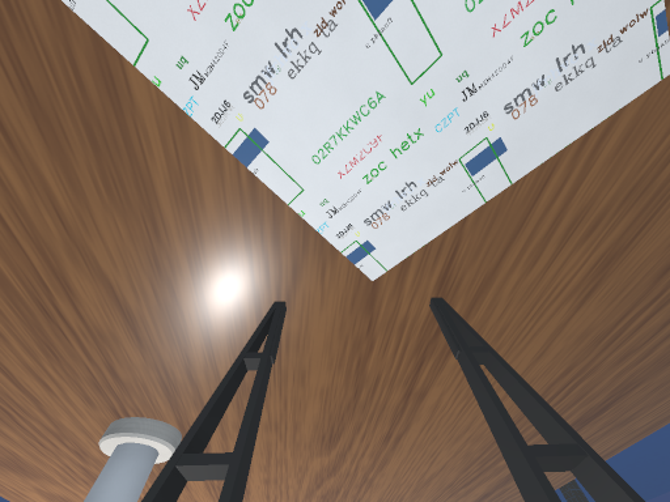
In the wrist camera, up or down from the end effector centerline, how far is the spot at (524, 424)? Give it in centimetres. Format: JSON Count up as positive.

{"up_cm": -31.7}

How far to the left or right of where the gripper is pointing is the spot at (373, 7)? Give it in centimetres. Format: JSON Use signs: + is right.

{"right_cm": 0.9}

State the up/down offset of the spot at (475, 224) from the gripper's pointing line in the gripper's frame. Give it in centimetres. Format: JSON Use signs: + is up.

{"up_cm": 0.4}

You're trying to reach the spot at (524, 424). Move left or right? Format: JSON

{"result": "right"}

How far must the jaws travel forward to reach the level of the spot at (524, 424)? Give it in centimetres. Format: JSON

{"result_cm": 9.5}

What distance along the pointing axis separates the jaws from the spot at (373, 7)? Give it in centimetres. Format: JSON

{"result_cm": 7.3}

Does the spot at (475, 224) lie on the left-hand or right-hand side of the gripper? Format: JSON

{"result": "right"}

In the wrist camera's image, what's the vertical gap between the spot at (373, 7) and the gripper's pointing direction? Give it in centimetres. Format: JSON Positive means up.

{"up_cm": 12.0}

